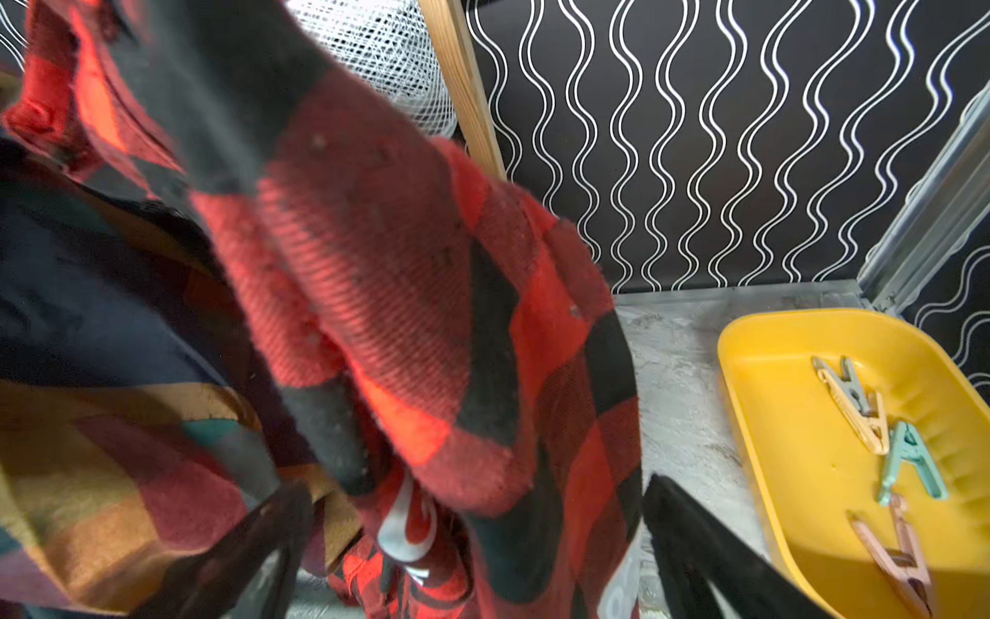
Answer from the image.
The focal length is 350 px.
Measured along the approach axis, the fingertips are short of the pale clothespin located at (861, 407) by 0.199 m.
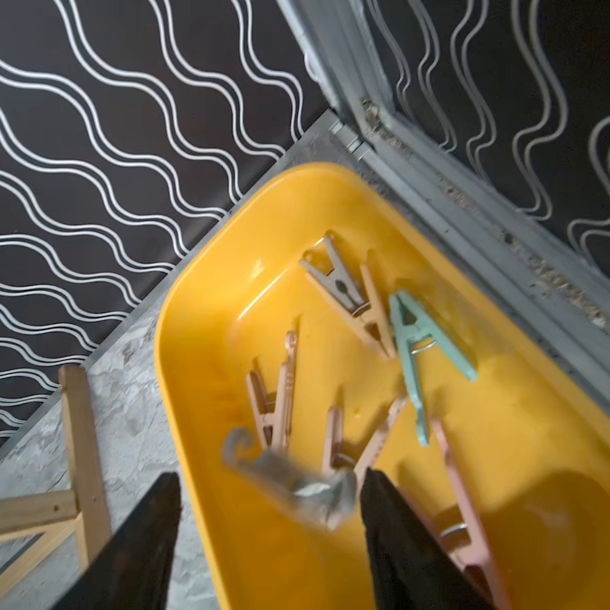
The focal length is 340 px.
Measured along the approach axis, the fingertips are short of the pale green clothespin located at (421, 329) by 0.094 m.
